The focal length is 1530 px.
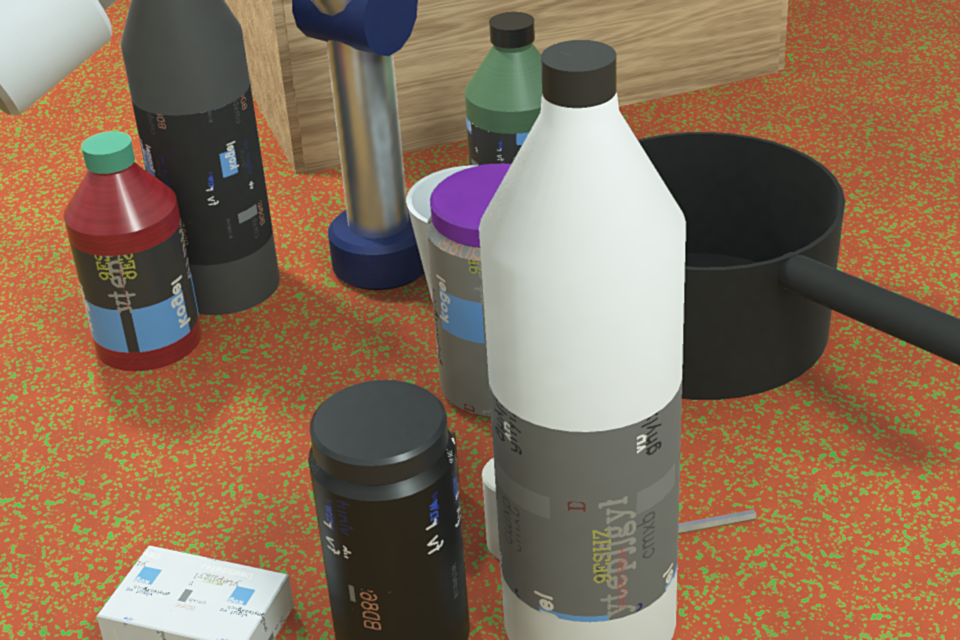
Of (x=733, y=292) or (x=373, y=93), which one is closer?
(x=733, y=292)

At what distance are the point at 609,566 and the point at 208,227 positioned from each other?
0.412m

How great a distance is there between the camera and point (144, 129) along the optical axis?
0.967 m

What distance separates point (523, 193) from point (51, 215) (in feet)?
2.084

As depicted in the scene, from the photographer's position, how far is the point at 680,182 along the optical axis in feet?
3.369

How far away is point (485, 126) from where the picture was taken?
3.354ft

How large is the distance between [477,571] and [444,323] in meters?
0.156

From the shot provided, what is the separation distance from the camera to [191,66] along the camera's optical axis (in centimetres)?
93.1

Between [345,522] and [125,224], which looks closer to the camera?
[345,522]

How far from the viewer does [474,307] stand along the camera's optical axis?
872mm

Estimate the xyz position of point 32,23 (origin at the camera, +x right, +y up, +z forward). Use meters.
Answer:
(-0.194, 0.129, 0.664)

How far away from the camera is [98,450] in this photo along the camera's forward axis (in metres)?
0.918

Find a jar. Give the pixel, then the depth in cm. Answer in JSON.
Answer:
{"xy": [389, 514], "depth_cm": 68.5}

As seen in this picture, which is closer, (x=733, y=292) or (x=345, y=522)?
(x=345, y=522)

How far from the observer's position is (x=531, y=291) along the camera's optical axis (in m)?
0.627

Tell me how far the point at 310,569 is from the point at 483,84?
0.362 meters

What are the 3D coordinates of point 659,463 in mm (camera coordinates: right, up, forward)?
(81, -64, 687)

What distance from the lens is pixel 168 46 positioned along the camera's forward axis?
926 mm
